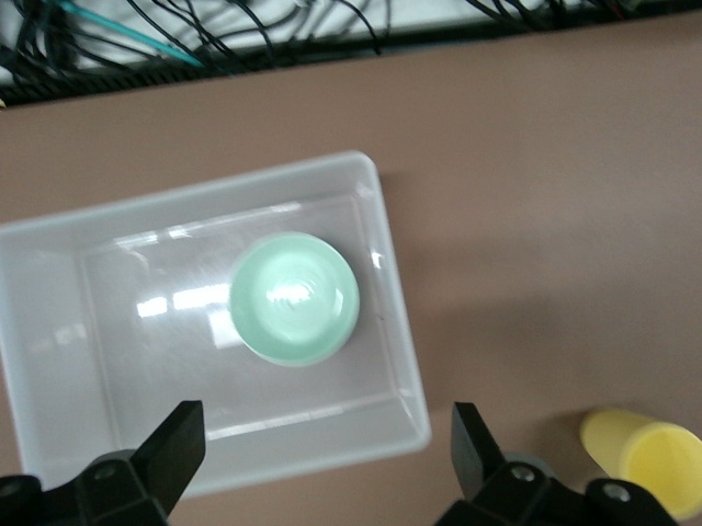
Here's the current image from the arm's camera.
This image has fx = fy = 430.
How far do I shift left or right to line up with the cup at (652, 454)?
right 29 cm
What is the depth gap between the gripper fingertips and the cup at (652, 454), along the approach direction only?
22 cm
